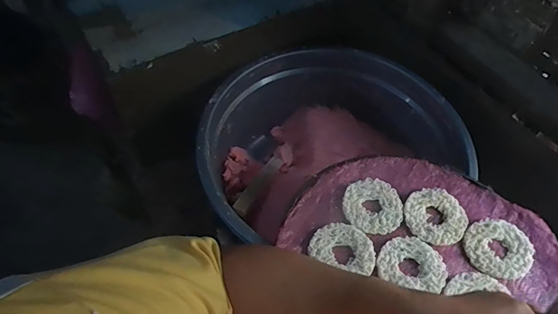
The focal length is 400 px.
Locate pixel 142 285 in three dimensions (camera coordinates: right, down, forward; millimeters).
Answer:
(-92, 87, 271)

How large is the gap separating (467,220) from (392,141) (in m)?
0.260

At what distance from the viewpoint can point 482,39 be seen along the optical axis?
813mm

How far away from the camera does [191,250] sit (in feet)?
1.099

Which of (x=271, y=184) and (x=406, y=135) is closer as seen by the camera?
(x=271, y=184)

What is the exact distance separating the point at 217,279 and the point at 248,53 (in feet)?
1.493

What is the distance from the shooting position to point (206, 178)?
0.542m

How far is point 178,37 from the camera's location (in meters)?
0.597

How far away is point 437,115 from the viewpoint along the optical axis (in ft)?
2.254

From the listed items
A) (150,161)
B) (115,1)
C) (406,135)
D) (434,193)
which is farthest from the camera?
(150,161)

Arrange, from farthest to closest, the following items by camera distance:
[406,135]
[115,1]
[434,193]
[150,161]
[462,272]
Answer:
[150,161], [406,135], [115,1], [434,193], [462,272]

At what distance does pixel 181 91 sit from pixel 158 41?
0.104 metres

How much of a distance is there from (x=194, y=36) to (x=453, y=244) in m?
0.469

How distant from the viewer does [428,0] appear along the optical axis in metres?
0.760

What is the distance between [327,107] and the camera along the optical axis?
2.561 ft

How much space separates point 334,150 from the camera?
30.21 inches

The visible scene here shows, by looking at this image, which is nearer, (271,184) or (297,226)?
(297,226)

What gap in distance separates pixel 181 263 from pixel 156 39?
403mm

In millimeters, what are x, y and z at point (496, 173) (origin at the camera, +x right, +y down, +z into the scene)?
(368, 29, 675)

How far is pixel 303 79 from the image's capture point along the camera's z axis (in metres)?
0.743

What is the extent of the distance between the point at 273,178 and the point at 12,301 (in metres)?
0.492

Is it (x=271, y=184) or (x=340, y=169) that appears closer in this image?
(x=340, y=169)

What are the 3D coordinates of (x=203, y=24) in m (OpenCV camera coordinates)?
(-0.116, -0.204, 0.615)
